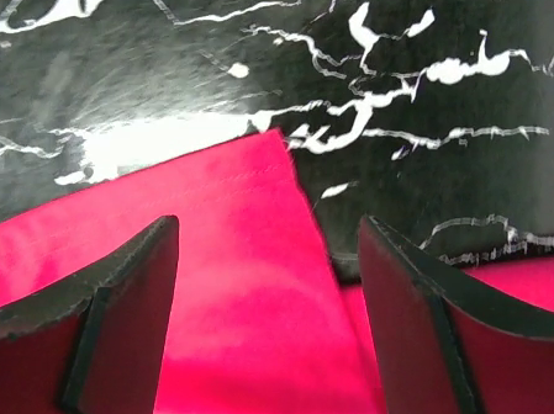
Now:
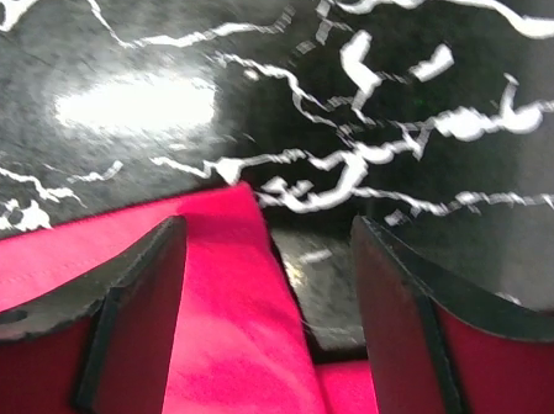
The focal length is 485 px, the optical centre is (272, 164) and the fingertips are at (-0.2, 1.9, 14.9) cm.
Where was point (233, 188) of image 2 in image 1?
[265, 136]
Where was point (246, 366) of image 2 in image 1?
[280, 290]
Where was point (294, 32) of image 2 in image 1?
[311, 6]
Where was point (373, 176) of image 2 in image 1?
[378, 119]
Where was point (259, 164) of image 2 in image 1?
[284, 114]
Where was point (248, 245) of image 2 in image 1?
[278, 185]
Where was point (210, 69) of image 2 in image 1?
[245, 39]
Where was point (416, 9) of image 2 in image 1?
out of view
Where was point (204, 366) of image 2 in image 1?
[244, 293]
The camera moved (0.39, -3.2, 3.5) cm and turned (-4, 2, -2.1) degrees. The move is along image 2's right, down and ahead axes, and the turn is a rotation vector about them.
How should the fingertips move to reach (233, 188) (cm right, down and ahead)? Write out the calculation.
In image 1: (265, 136)
Lens distortion: small
Corrected for the turn = (265, 136) rotated by (4, -2, 2.1) degrees = (250, 101)
Shift in y = 101 - 188 = -87 px
Pixels from centre = 101 - 164 = -63 px
Depth = (focal length * move down - pixels from centre * move ahead) / shift = (485 * (-3.2) - (-63) * 3.5) / (-87) = (-1552 - (-220.5)) / (-87) = -1331.5 / (-87) = 15.3 cm
Right of the camera = (x - centre x) * depth / focal length = (233 - 272) * 15.3 / 485 = -1.2 cm
Down from the camera = (y - centre y) * depth / focal length = (188 - 164) * 15.3 / 485 = 0.8 cm
From the fingertips = (right, down, depth) - fingertips = (-1.2, 0.8, 15.3) - (-0.2, 1.9, 14.9) = (-1.0, -1.1, 0.4) cm
Would the fingertips close on that exact spot? maybe
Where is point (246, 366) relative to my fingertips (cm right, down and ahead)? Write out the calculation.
In image 1: (280, 290)
Lens distortion: small
Corrected for the turn = (280, 290) rotated by (4, -2, 2.1) degrees = (259, 254)
Shift in y = 254 - 366 = -112 px
Pixels from centre = 254 - 164 = 90 px
Depth = (focal length * move down - pixels from centre * move ahead) / shift = (485 * (-3.2) - 90 * 3.5) / (-112) = (-1552 - 315) / (-112) = -1867 / (-112) = 16.7 cm
Right of the camera = (x - centre x) * depth / focal length = (246 - 272) * 16.7 / 485 = -0.9 cm
Down from the camera = (y - centre y) * depth / focal length = (366 - 164) * 16.7 / 485 = 7.0 cm
From the fingertips = (right, down, depth) - fingertips = (-0.9, 7.0, 16.7) - (-0.2, 1.9, 14.9) = (-0.7, 5.1, 1.8) cm
Would the fingertips close on that exact spot? no
